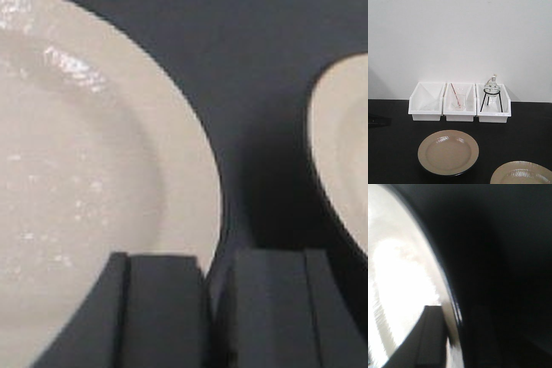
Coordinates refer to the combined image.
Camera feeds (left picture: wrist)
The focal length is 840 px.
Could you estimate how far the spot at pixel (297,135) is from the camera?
Looks like 57.6 cm.
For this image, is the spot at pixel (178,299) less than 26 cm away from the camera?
Yes
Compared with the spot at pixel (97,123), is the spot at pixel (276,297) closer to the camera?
Yes
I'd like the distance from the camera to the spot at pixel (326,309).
I'd estimate 10.8 cm.
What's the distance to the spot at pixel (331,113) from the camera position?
Its depth is about 53.6 cm.
